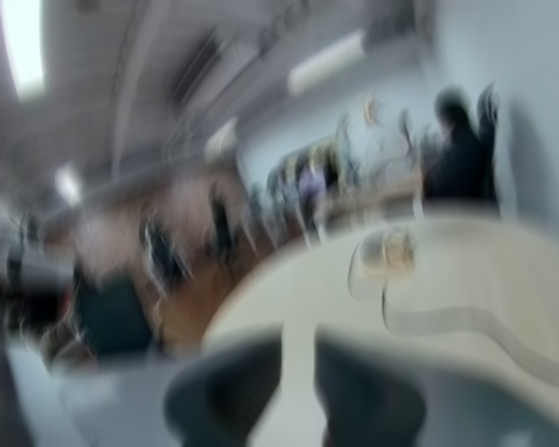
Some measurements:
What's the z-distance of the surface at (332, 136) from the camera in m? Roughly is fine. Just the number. 3.8
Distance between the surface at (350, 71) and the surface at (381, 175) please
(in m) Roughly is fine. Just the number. 2.5
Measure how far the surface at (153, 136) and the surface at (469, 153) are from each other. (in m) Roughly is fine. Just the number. 4.6
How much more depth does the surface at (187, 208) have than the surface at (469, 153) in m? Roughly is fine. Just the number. 4.0
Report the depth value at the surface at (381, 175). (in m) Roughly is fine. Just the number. 1.5
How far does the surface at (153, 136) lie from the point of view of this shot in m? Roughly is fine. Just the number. 3.3
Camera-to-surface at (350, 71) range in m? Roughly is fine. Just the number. 2.7
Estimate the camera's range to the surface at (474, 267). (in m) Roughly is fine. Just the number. 0.3
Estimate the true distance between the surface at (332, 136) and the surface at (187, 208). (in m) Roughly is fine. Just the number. 3.9
